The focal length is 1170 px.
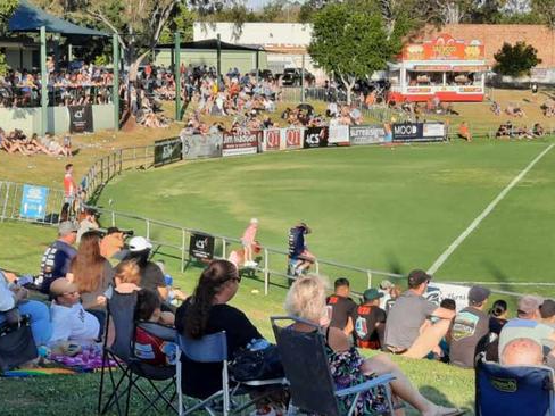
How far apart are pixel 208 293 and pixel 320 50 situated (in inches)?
2813

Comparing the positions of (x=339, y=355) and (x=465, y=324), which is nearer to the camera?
(x=339, y=355)

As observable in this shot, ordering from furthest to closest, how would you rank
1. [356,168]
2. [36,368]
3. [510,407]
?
1. [356,168]
2. [36,368]
3. [510,407]

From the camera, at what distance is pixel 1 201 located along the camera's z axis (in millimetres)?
27698

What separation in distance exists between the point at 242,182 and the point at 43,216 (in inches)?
629

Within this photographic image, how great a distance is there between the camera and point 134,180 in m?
40.7

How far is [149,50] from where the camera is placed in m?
63.6

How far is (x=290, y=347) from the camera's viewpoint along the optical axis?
7.47 meters

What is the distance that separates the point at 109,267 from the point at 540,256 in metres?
15.3

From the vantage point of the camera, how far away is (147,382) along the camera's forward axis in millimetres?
10304

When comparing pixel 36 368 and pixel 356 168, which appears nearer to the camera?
pixel 36 368

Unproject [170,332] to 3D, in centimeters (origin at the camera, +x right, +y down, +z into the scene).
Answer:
(-78, 91, 851)

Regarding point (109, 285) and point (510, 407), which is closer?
point (510, 407)

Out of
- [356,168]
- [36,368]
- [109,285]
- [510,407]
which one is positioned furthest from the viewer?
[356,168]

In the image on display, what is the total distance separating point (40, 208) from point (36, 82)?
23.9 m

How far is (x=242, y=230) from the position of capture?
30.4 m

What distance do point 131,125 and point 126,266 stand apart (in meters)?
44.5

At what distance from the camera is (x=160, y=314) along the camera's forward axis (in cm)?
986

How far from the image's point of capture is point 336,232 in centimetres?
3000

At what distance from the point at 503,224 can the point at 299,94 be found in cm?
4302

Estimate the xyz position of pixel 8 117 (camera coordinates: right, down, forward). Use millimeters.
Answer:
(-10321, -3471, 45046)

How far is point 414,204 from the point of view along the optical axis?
35721mm

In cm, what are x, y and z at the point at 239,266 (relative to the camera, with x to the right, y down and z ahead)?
(-73, 113, 2246)
